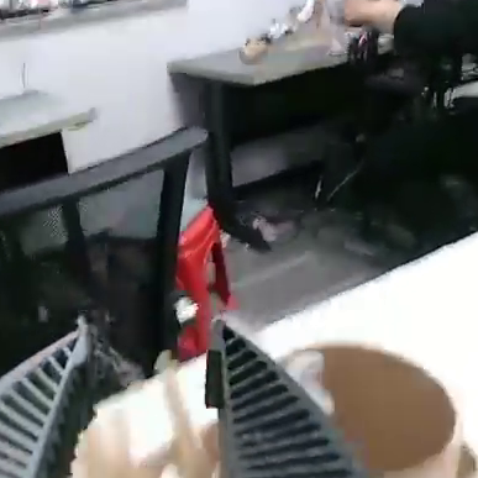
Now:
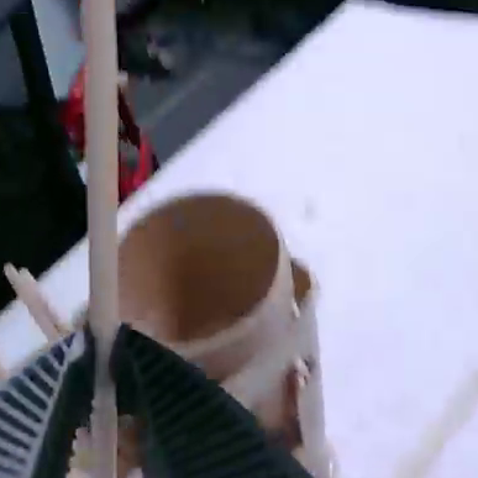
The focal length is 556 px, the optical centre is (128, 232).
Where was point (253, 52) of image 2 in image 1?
[358, 249]
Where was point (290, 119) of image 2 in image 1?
[413, 321]
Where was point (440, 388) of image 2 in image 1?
out of view
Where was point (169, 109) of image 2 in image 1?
[263, 284]
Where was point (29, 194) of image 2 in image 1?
[126, 321]
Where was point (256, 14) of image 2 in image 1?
[367, 219]
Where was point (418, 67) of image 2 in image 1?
out of view
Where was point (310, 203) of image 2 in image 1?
hidden
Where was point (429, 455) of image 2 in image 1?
out of view
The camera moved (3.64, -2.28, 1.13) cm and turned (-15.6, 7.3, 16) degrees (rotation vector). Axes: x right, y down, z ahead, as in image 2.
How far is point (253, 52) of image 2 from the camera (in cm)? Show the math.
In image 1: (358, 249)
Lens distortion: small
With the camera's turn undone = (358, 249) rotated by (15.6, -7.3, -16) degrees = (262, 44)
Shift in x = 262 - 253 = 9 px, too small to triangulate
Depth ≈ 213.9 cm
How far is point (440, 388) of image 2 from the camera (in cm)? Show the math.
In image 1: out of view, so can't triangulate
Depth ≈ 34.3 cm
